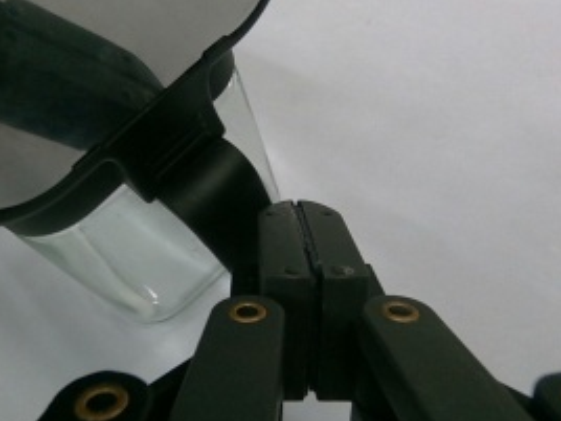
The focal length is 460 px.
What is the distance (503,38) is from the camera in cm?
19.7

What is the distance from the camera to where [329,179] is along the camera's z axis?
0.176m

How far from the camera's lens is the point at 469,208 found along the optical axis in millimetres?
158

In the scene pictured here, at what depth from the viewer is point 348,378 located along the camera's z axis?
0.077 meters

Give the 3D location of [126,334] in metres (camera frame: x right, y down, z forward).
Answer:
(-0.055, 0.044, 0.158)

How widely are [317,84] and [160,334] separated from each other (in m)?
0.125

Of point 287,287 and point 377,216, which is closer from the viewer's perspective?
point 287,287

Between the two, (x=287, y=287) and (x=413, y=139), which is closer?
(x=287, y=287)

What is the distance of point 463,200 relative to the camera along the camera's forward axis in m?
0.160

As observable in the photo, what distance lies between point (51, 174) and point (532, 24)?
0.676 feet

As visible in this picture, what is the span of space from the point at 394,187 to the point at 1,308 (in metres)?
0.160

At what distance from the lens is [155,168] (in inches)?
3.35

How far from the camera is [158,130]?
0.081 meters

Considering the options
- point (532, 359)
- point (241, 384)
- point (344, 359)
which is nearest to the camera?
point (241, 384)

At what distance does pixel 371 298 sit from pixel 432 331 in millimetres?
11

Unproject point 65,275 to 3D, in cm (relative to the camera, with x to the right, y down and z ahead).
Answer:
(-8.6, 2.6, 17.7)

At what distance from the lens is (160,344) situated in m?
0.153

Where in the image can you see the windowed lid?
(26, 80)
